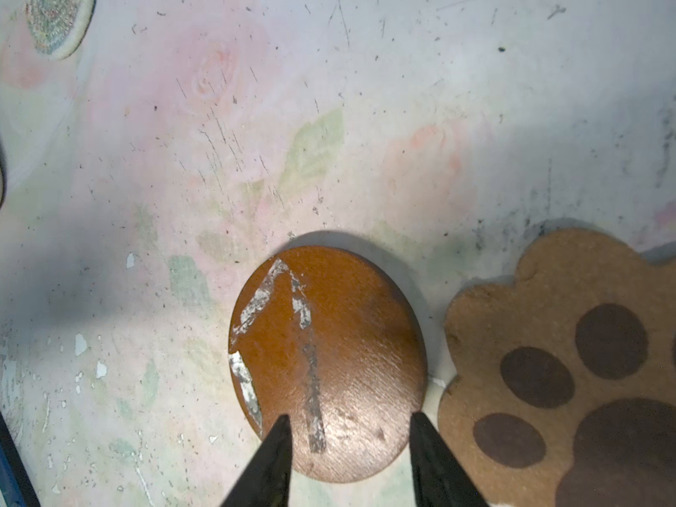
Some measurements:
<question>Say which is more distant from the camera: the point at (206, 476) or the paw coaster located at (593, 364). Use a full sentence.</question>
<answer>Out of the point at (206, 476) and the paw coaster located at (593, 364), the one further from the camera is the point at (206, 476).</answer>
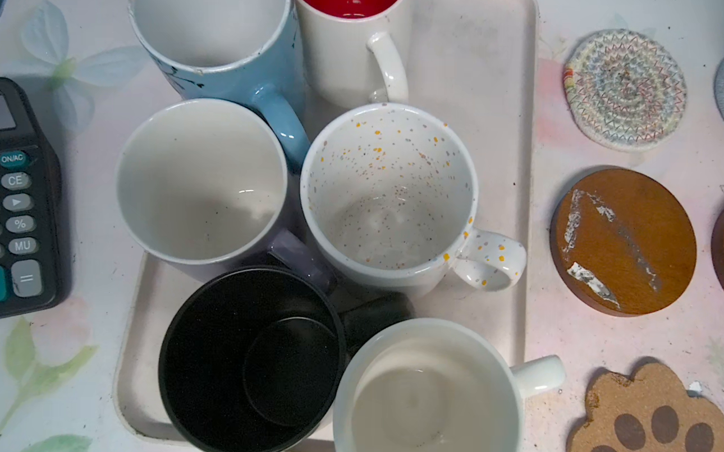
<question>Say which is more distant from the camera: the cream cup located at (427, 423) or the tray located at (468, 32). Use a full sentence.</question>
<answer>Out of the cream cup located at (427, 423) and the tray located at (468, 32), the one further from the camera is the tray.</answer>
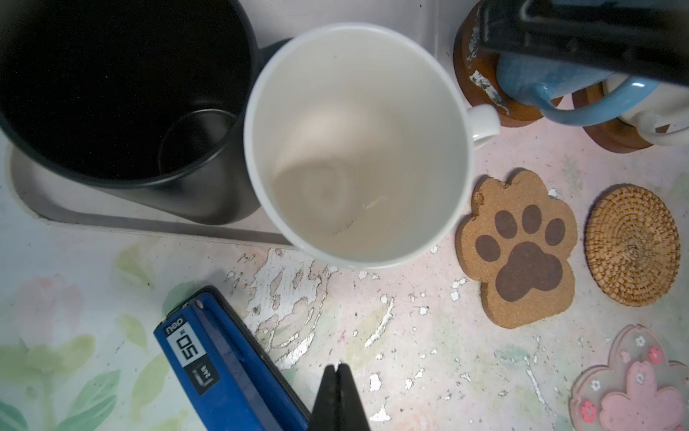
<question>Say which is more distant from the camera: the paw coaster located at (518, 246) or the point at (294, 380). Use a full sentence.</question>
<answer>Out of the paw coaster located at (518, 246) and the point at (294, 380), the one further from the camera is the paw coaster located at (518, 246).</answer>
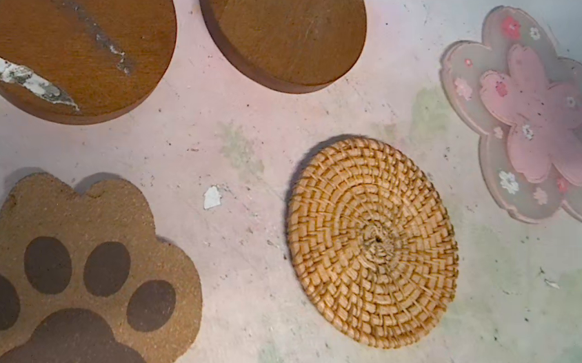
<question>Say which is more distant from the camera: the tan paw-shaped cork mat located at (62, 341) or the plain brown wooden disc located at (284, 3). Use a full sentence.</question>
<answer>Out of the tan paw-shaped cork mat located at (62, 341) and the plain brown wooden disc located at (284, 3), the one further from the camera is the plain brown wooden disc.</answer>
